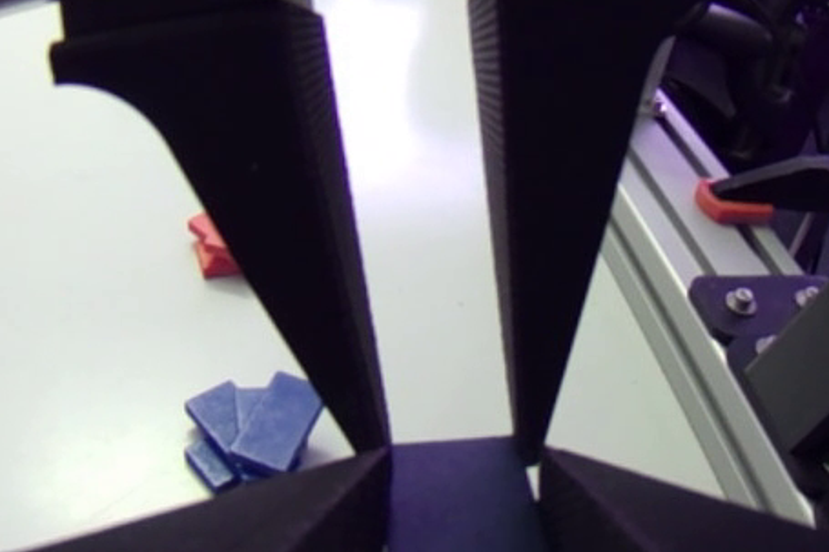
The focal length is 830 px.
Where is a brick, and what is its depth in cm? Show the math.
Location: (461, 540)
Endpoints: (388, 533), (539, 522)
Span in the image = sqrt((539 - 388)^2 + (533 - 522)^2) = 151 px
True span ≈ 2.0 cm
Depth = focal length * true span / span in the image = 830 * 2.0 / 151 = 11.0 cm
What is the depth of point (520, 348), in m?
0.12
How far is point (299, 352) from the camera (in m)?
0.12
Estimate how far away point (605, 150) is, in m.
0.11
